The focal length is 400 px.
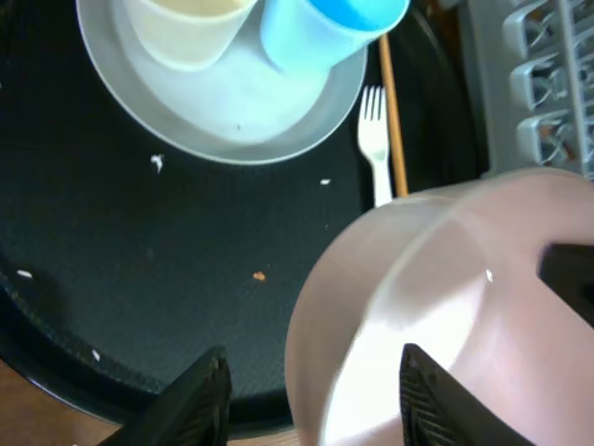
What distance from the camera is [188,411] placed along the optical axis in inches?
2.69

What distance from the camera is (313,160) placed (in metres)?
0.29

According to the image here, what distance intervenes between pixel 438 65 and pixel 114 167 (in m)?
0.26

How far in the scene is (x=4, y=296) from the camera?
0.741ft

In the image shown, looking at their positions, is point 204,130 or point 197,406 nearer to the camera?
point 197,406

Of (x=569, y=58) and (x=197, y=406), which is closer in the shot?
(x=197, y=406)

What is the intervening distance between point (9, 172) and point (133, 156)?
6.5 cm

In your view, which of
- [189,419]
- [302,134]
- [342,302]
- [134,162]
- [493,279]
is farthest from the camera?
[302,134]

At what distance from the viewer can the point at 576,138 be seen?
0.25 m

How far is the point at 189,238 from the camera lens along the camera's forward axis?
26.3 cm

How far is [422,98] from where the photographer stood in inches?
12.97

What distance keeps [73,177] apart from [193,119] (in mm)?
80

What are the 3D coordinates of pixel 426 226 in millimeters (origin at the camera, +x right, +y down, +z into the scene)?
(35, 1, 107)

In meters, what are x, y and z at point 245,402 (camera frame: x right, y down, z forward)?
(-0.033, 0.117, 0.264)

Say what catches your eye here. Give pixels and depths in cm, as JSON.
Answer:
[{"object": "pale plate", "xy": [230, 118], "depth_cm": 27.4}]

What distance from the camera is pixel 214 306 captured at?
10.40 inches

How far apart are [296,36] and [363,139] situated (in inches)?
3.84

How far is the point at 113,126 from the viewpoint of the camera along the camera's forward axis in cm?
25.2
